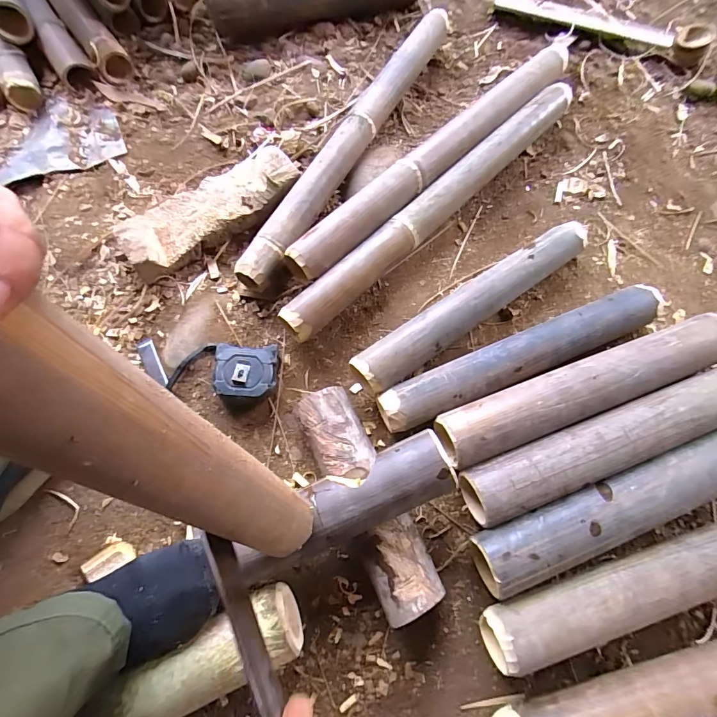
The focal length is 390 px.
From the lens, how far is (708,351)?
1.631ft

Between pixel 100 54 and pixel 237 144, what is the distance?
0.286m

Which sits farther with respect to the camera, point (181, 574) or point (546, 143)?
point (546, 143)

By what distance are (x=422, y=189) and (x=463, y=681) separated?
653 mm

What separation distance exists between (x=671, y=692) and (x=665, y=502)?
181mm

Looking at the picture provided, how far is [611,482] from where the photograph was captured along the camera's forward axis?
17.74 inches

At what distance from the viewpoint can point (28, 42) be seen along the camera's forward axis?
691 mm

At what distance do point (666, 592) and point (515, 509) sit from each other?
0.167m

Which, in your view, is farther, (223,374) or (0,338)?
(223,374)

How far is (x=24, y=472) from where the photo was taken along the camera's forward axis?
1.523 feet

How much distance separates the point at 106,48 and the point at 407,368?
2.558 ft

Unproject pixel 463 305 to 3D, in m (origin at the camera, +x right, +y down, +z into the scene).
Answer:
(0.141, -0.072, 0.519)

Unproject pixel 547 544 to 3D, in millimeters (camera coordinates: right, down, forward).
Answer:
(203, 200, 415)

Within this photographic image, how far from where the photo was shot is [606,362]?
491 mm

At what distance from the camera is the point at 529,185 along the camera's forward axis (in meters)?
0.677

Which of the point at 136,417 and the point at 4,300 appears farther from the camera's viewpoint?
the point at 136,417

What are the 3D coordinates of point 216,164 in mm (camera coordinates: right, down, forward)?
(-250, -342, 680)

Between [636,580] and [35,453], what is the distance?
537 millimetres

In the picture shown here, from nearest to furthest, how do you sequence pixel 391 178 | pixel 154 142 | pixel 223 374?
pixel 223 374
pixel 391 178
pixel 154 142

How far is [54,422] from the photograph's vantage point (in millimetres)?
146

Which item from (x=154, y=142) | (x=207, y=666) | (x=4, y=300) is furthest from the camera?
(x=154, y=142)

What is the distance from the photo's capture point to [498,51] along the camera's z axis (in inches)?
30.83

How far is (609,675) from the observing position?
412mm
